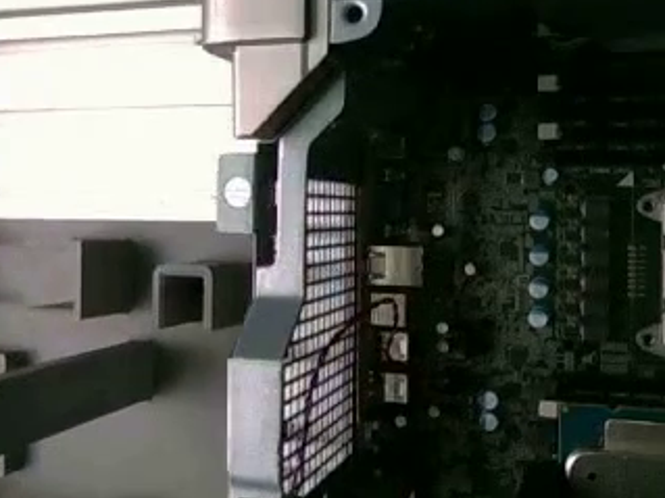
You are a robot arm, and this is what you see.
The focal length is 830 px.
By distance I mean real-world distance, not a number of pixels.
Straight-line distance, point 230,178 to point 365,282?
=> 10.1 cm.
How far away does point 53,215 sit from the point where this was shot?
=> 42.3 cm.
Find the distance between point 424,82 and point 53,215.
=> 20.9 cm.
